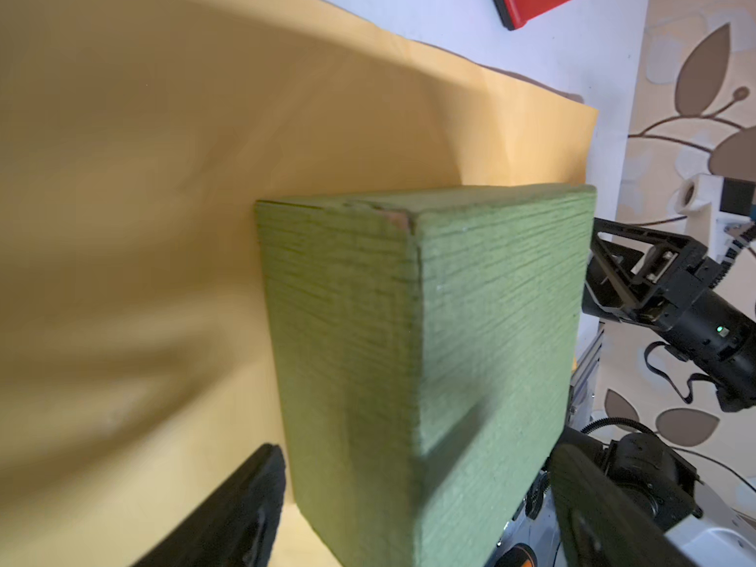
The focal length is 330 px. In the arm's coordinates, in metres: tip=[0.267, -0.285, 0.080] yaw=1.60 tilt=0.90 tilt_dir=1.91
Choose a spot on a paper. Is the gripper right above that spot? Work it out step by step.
Paper: pixel (144, 108)
Spot straight below the gripper: (418, 468)
Error right in the picture ≈ -0.036 m
Error up in the picture ≈ 0.093 m
Picture right, in the arm's axes = (cos(yaw), sin(yaw)) = (cos(1.60), sin(1.60)) = (-0.029, 1.000)
Picture up, in the arm's axes = (-sin(yaw), cos(yaw)) = (-1.000, -0.029)
Move = error right × picture right + error up × picture up = -0.036 × (-0.029, 1.000) + 0.093 × (-1.000, -0.029) = (-0.092, -0.039) m
Target = tip + move = (0.267, -0.285) + (-0.092, -0.039) = (0.175, -0.324) m
Length of the move = √((-0.092)² + (-0.039)²) = 0.100 m
Lined up (within 0.02 m)? 0.100 ≥ 0.02, so no
